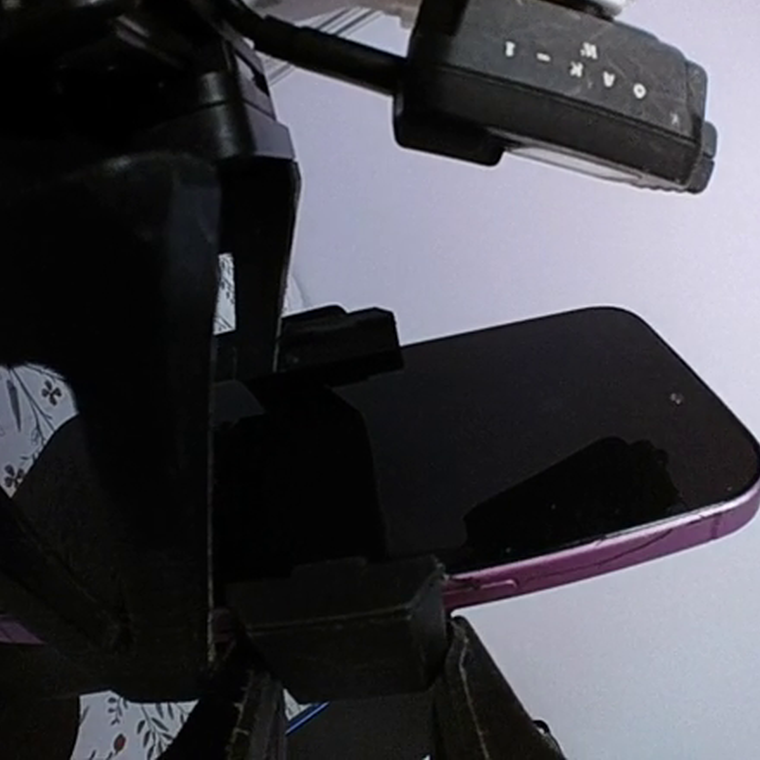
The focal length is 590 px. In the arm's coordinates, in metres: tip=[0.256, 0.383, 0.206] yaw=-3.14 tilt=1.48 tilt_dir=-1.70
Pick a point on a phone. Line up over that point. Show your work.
Phone: pixel (555, 449)
Going straight down, the gripper lands at: (356, 643)
Error right in the image ≈ -0.003 m
Error up in the image ≈ 0.021 m
Image right, in the arm's axes = (cos(yaw), sin(yaw)) = (cos(-3.14), sin(-3.14)) = (-1.000, -0.002)
Image up, in the arm's axes = (-sin(yaw), cos(yaw)) = (0.002, -1.000)
Move = error right × image right + error up × image up = -0.003 × (-1.000, -0.002) + 0.021 × (0.002, -1.000) = (0.003, -0.021) m
New position = tip + move = (0.256, 0.383) + (0.003, -0.021) = (0.259, 0.362) m
Length of the move = √(0.003² + (-0.021)²) = 0.021 m
Lined up before the move (within 0.02 m)? 0.021 ≥ 0.02, so no
